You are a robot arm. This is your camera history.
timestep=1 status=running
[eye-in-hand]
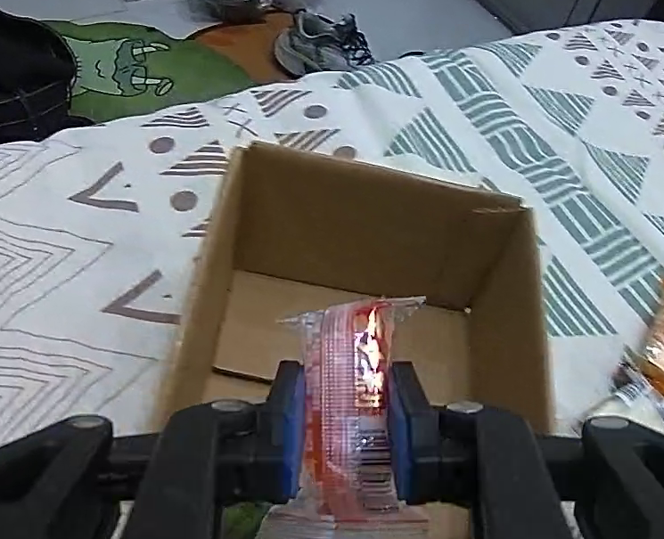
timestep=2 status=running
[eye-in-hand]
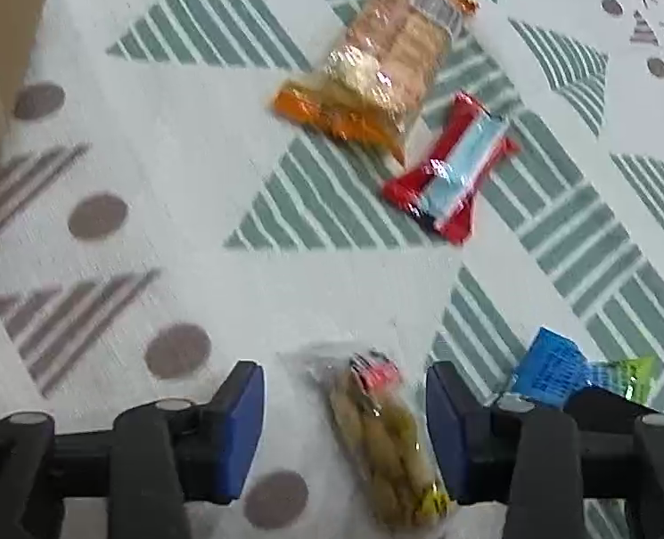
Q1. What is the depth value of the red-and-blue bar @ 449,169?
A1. Around 22.5 cm

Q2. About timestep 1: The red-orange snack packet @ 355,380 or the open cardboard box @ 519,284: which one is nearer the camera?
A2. The red-orange snack packet

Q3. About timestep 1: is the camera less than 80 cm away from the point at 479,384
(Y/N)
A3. Y

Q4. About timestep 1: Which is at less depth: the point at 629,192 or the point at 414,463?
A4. The point at 414,463

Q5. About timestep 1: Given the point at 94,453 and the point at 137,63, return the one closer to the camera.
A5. The point at 94,453

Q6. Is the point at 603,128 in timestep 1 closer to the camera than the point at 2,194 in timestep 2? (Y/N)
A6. N

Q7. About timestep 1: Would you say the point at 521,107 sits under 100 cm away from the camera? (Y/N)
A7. Y

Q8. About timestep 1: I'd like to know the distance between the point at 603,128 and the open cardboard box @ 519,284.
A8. Around 31.5 cm

